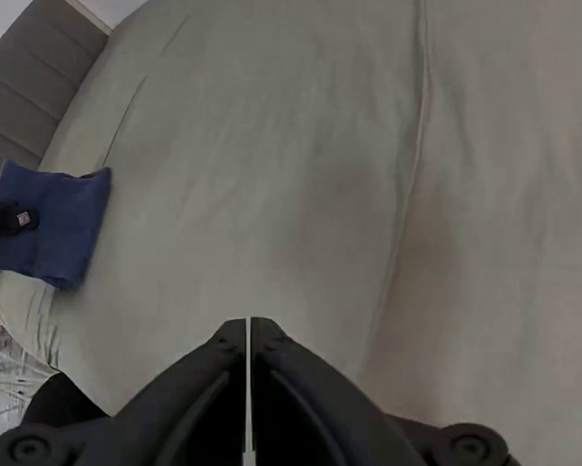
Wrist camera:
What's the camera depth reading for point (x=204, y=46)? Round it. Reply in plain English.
Roughly 18 inches from the viewpoint.
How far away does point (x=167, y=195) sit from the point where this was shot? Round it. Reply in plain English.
Somewhere near 14 inches.
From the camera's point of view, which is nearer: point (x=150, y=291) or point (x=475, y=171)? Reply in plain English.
Looks like point (x=475, y=171).
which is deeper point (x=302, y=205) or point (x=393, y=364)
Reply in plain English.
Point (x=302, y=205) is further away.
